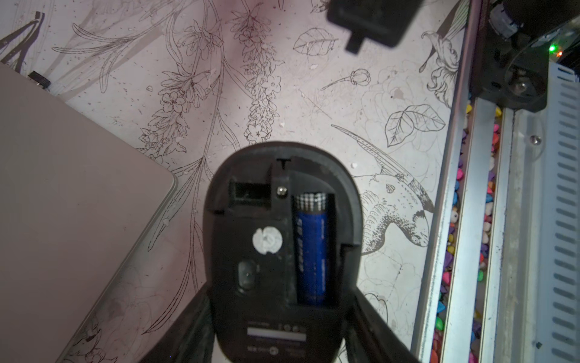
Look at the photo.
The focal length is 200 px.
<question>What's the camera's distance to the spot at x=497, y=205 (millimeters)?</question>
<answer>190 millimeters, roughly.</answer>
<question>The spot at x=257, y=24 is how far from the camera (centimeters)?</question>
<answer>Looks like 21.7 centimeters.</answer>
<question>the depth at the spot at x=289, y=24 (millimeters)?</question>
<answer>The depth is 219 millimeters.</answer>
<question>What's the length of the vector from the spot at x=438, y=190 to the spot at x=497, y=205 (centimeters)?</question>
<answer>Around 5.7 centimeters.</answer>
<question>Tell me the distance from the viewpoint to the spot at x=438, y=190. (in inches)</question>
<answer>Somewhere near 7.5 inches.</answer>
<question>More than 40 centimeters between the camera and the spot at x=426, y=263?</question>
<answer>No</answer>
